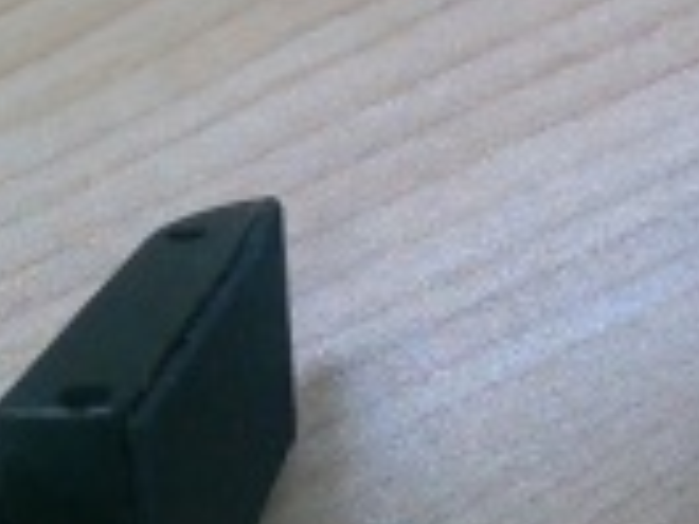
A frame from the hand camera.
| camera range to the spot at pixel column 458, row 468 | 10 centimeters |
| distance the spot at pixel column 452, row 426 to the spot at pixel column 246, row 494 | 3 centimeters |
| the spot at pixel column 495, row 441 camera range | 11 centimeters |
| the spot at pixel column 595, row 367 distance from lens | 11 centimeters |
